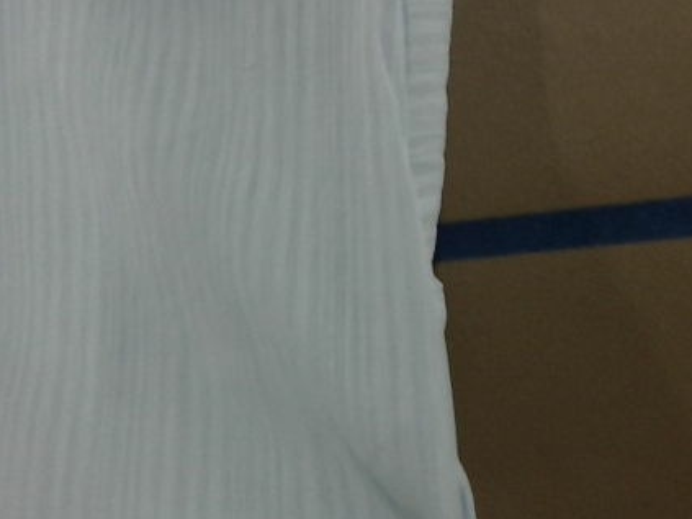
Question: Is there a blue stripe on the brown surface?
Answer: Yes, a dark blue stripe runs across the brown surface.

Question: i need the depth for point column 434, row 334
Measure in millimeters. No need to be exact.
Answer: 180

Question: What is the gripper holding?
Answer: No gripper is visible in the photo, so nothing can be seen being held.

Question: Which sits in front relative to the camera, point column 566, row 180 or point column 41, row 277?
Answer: point column 566, row 180

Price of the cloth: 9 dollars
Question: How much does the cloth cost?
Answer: 9 dollars

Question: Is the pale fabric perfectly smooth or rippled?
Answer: It is slightly rippled, with soft creases.

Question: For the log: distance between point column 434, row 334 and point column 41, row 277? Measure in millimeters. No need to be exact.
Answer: 109

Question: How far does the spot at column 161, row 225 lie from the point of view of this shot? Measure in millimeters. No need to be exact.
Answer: 199

